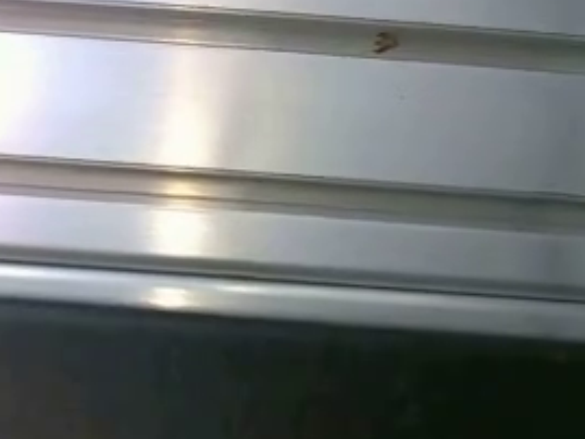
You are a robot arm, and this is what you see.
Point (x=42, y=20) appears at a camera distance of 9 in.
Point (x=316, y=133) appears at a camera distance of 8 in.
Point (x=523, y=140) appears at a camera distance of 8 in.
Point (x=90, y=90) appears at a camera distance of 9 in.
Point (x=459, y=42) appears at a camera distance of 8 in.
